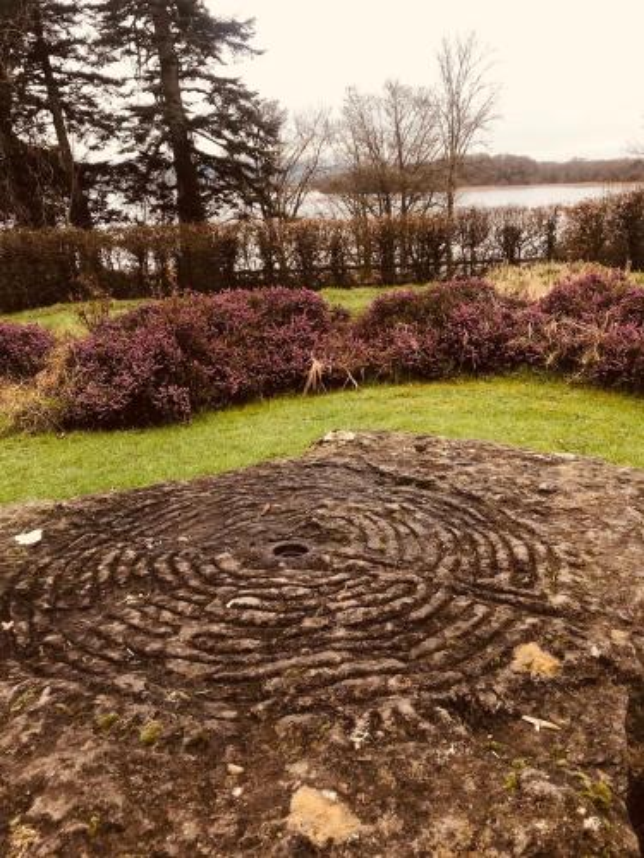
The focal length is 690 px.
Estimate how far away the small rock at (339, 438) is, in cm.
580.1
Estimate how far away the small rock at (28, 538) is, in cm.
400.4
